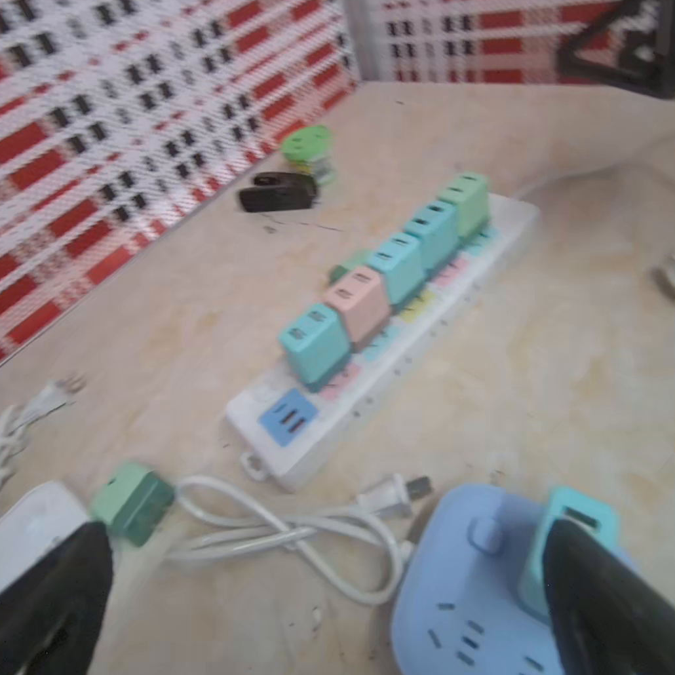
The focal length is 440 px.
Which way, right or left in the camera's view, would the white power strip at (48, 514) move if kicked on the side turned away from the blue socket block at (314, 342)?
Answer:
Right.
Turned a quarter turn clockwise, would the blue socket block at (314, 342) sit above the white power strip in the picture?
Answer:
No.
